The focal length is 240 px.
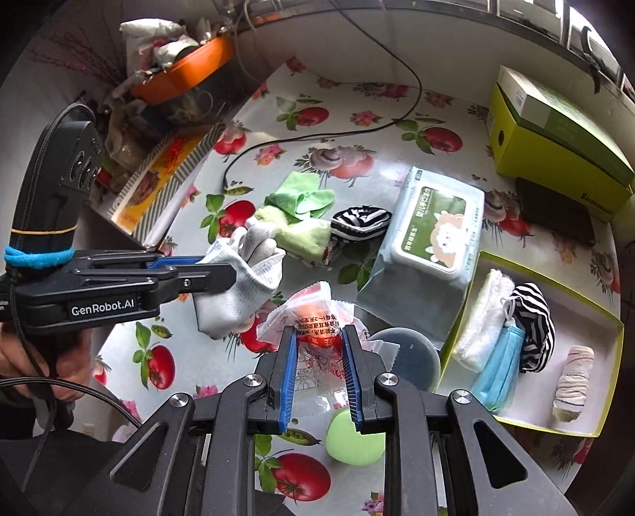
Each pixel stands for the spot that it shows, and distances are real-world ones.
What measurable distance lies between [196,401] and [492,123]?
1.606 ft

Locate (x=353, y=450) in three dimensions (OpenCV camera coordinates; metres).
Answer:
(0.028, 0.141, 0.151)

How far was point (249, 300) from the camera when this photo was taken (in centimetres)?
16.9

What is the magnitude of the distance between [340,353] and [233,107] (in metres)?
0.671

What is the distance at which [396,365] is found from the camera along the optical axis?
174 mm

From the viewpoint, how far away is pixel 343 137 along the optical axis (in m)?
0.363

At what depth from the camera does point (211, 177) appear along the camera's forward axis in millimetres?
394

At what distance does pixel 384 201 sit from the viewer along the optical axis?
296 millimetres

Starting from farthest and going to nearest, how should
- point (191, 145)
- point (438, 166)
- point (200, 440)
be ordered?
1. point (191, 145)
2. point (438, 166)
3. point (200, 440)

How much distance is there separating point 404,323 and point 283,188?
0.814ft

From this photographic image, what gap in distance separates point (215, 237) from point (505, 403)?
42.4 centimetres

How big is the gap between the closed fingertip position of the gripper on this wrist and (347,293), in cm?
13.9

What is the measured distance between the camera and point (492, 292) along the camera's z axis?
7.59 inches

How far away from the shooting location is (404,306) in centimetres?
20.9

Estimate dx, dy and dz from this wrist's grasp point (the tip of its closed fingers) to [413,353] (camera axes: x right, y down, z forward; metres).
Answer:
(0.074, 0.029, 0.042)

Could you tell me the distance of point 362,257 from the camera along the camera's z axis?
276 millimetres

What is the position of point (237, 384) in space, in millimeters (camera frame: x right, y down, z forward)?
(-28, 40, 76)

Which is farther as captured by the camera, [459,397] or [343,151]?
[343,151]

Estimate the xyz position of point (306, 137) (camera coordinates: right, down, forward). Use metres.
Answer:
(-0.018, -0.231, 0.383)

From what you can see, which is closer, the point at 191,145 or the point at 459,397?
the point at 459,397

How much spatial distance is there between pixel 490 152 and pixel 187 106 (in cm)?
66.0

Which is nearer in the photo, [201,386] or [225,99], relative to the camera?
[201,386]

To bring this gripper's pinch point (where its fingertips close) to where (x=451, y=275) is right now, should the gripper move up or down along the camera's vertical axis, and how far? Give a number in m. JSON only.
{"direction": "up", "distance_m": 0.032}

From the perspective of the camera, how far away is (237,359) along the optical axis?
266 millimetres

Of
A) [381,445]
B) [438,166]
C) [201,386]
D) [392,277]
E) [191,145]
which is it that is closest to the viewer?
[381,445]

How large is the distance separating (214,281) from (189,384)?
211 millimetres

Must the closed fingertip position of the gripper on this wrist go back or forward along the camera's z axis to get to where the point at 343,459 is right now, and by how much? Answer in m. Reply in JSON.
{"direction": "forward", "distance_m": 0.020}
